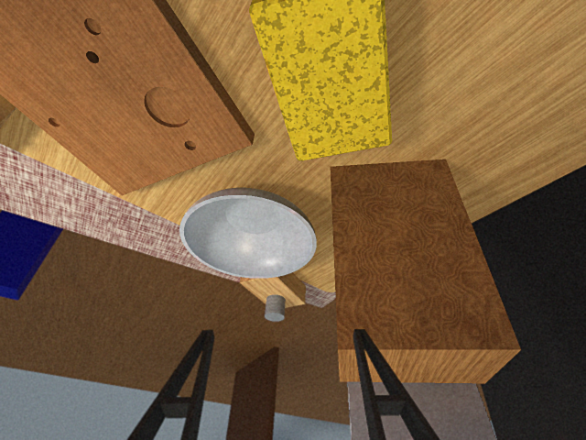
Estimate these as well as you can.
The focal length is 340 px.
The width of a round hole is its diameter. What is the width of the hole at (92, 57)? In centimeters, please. 0.7
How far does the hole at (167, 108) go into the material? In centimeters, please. 0.4
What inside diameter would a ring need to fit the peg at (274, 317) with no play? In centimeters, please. 2.3
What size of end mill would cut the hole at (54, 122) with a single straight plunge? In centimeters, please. 0.8
